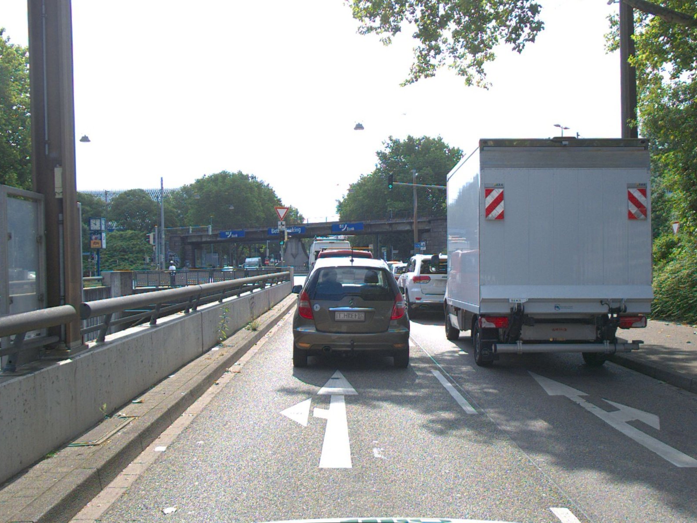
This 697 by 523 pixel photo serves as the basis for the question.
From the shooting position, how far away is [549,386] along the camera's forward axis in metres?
8.94

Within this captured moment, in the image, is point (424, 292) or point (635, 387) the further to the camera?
point (424, 292)

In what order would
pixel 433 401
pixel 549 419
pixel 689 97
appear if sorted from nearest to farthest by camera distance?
pixel 549 419
pixel 433 401
pixel 689 97

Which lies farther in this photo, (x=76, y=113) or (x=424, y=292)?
(x=424, y=292)

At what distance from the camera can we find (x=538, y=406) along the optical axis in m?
7.70

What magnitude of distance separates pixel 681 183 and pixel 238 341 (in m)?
12.4

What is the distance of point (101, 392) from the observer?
20.4 ft

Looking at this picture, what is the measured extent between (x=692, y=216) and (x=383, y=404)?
13.3 meters

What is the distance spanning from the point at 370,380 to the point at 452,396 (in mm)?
1357

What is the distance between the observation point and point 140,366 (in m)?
7.35

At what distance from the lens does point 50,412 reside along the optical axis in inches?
201

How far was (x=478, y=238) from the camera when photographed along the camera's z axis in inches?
392

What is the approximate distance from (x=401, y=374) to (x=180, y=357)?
3.04m

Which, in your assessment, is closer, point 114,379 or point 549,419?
point 114,379

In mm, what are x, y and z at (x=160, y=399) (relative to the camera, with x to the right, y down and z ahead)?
(-1916, 1340, 7231)

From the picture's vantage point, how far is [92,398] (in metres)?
5.93

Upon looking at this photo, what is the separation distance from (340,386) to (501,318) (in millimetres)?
2563

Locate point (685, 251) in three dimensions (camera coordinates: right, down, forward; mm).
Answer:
(7949, -221, 16498)

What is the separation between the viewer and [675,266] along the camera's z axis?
635 inches

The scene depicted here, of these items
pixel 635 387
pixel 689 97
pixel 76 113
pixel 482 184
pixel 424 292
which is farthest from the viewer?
pixel 424 292

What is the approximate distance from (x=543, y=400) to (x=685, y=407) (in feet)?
4.97

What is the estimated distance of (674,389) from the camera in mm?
8694

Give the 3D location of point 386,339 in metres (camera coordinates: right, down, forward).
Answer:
(0.54, 1.07, 10.13)
